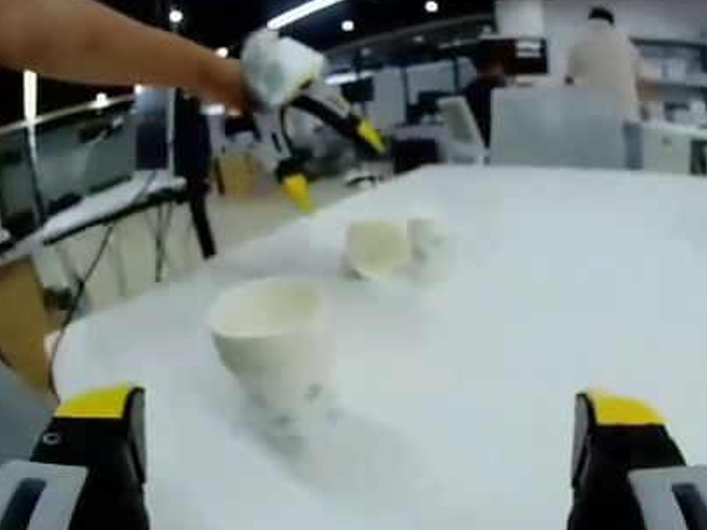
extra depth of the point at (597, 128) over the point at (433, 382): 23.5 in
extra depth of the point at (529, 121) over the point at (206, 368): 26.5 in
lens-to-point at (582, 325) distance: 12.0 in
